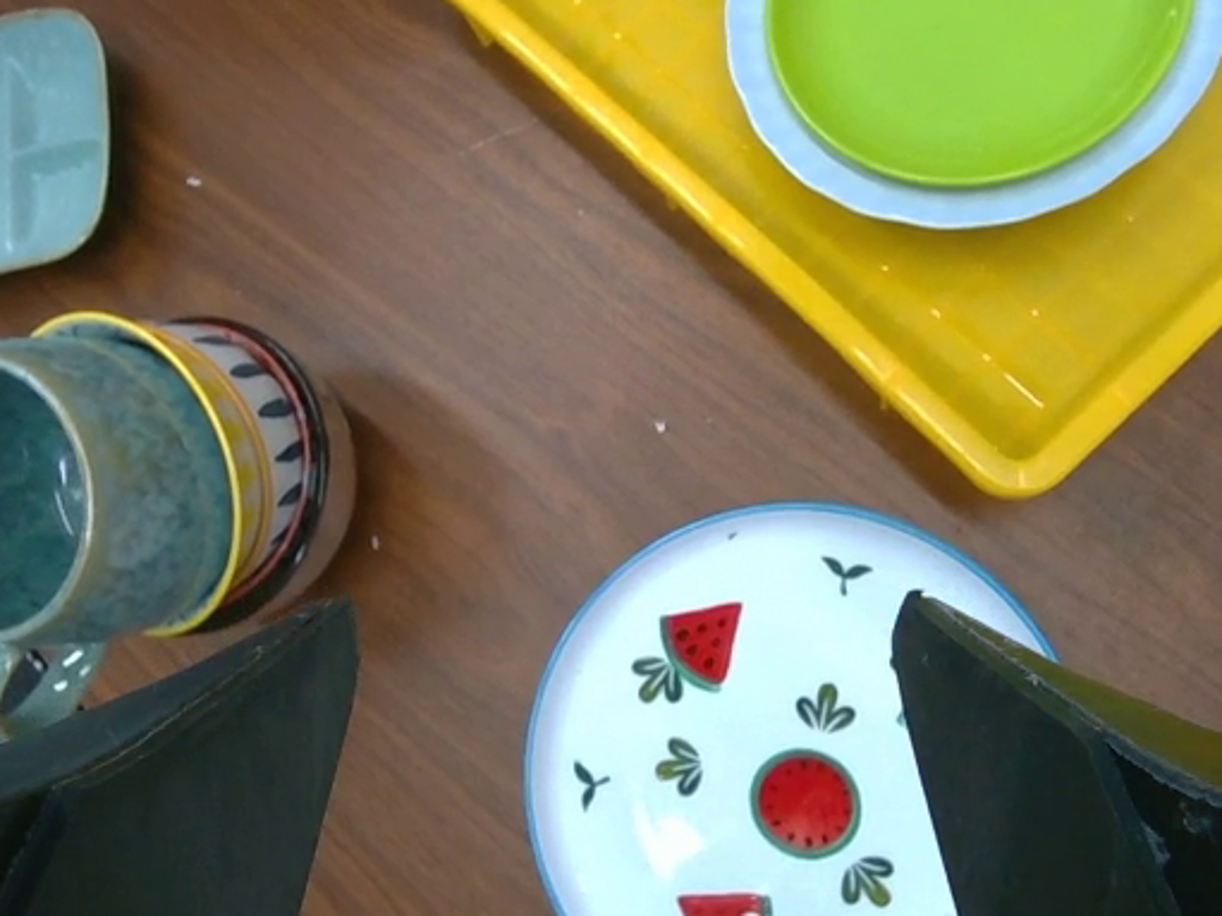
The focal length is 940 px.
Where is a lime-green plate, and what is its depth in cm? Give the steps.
Position in the image: (955, 49)
Opposite edges: (771, 51), (1175, 51)
Size in the image = 1175 - 771 = 404 px
Actual size ~ 14.3 cm
Distance from the camera = focal length * actual size / size in the image = 940 * 14.3 / 404 = 33.3 cm
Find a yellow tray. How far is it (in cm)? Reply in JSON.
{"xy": [1024, 336], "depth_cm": 36.8}
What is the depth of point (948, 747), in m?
0.124
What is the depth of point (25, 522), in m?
0.354
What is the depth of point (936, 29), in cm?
35.8
